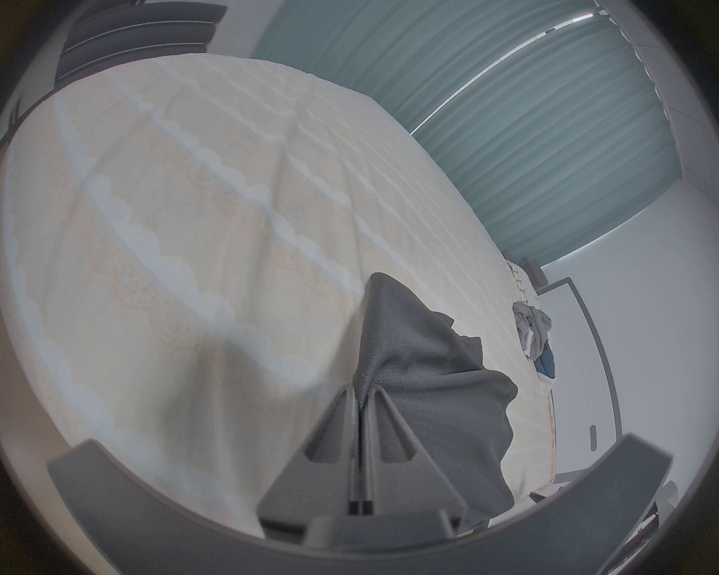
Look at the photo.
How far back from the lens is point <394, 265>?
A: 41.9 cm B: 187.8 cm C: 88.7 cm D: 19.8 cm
D
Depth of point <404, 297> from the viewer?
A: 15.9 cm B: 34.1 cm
A
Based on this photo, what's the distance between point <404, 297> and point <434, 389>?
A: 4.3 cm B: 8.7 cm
B
